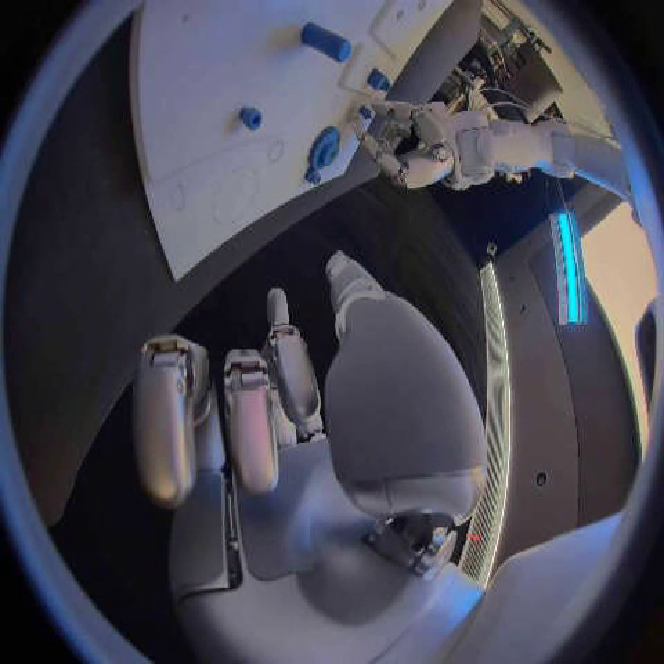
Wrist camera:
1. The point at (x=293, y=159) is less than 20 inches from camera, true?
Yes.
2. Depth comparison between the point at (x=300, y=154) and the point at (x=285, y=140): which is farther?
The point at (x=300, y=154).
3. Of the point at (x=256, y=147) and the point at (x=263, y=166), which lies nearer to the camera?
The point at (x=256, y=147).
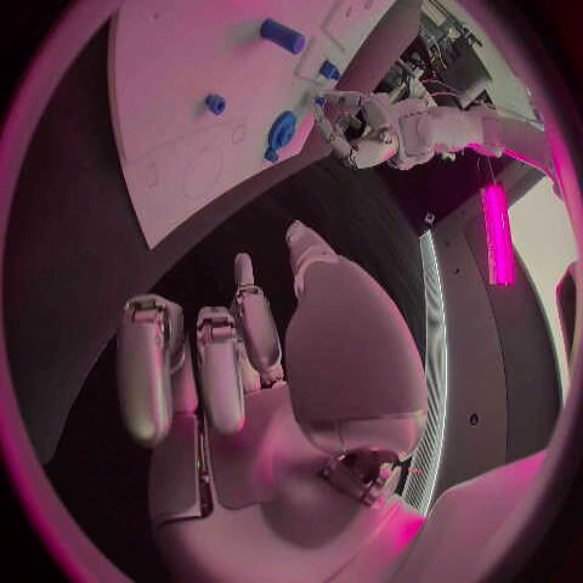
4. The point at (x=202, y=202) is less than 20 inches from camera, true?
Yes.
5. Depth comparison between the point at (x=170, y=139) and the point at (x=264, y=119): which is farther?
The point at (x=264, y=119).
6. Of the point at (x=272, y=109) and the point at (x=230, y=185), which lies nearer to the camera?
The point at (x=272, y=109).
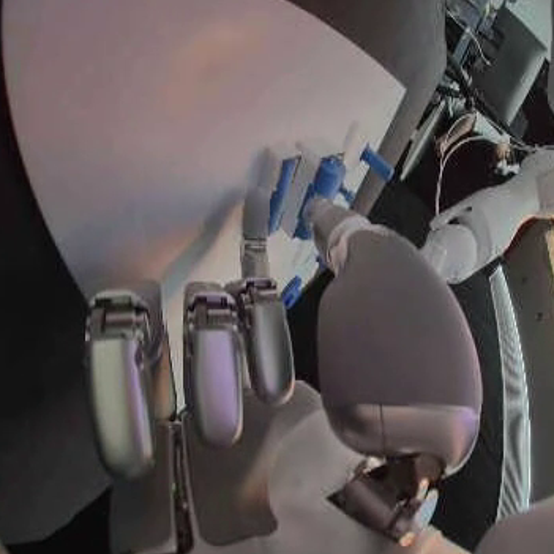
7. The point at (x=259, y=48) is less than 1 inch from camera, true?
No.
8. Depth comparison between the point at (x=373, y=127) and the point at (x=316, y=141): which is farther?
The point at (x=373, y=127).
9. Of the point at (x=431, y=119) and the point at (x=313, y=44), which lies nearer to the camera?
The point at (x=313, y=44).
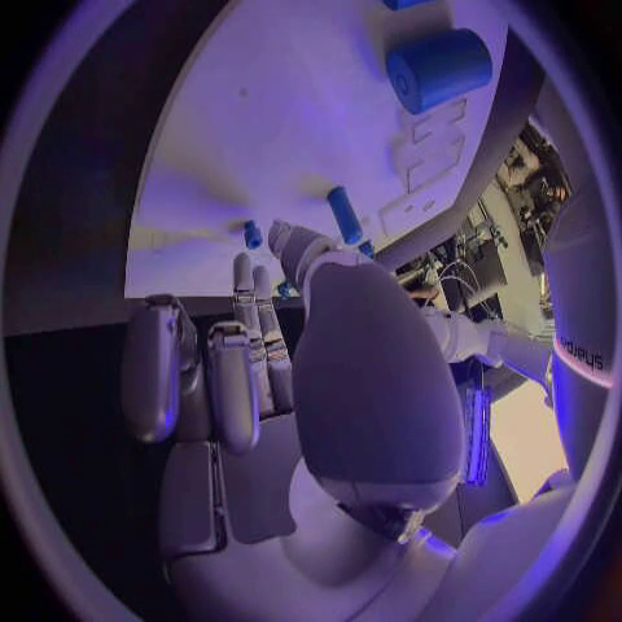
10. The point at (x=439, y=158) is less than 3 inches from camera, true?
No.
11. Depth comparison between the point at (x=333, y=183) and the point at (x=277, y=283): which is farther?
The point at (x=277, y=283).
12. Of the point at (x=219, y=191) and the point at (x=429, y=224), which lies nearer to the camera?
The point at (x=219, y=191).
